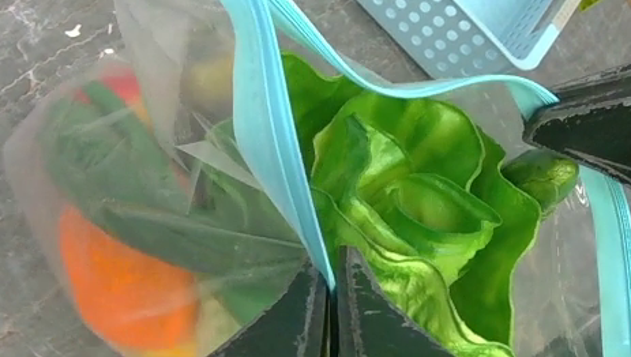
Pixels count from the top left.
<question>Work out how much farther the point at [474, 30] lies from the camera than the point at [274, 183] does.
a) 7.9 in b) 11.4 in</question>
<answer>b)</answer>
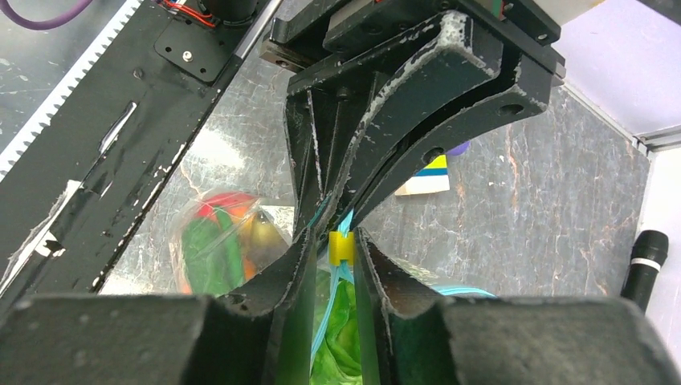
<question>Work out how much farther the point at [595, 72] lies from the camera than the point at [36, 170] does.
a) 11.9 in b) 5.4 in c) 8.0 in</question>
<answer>a)</answer>
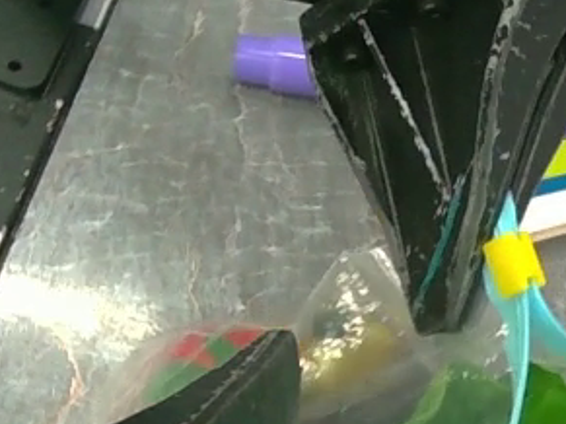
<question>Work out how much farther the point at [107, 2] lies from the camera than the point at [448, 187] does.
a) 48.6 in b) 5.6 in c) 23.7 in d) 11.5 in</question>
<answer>d)</answer>
